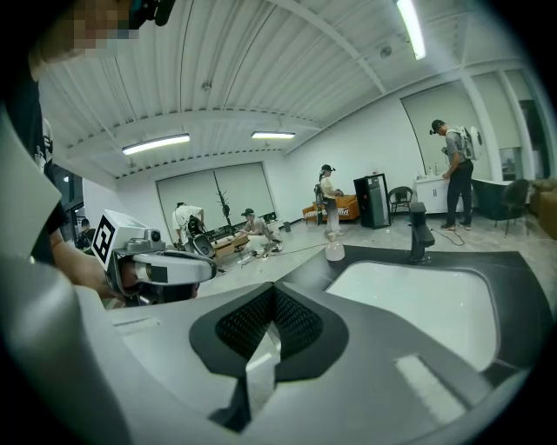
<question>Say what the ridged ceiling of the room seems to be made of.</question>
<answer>Corrugated metal</answer>
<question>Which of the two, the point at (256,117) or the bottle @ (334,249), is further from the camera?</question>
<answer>point at (256,117)</answer>
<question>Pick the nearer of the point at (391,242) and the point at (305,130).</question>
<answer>point at (391,242)</answer>
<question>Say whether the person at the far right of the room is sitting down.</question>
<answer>No, they are standing.</answer>
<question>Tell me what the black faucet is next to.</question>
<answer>The black faucet is next to the white sink basin.</answer>
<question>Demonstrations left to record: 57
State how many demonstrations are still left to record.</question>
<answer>There are 57 demonstrations left to record.</answer>
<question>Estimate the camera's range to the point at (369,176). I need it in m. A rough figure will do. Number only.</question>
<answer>2.1</answer>
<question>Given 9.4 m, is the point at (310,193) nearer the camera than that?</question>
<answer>yes</answer>
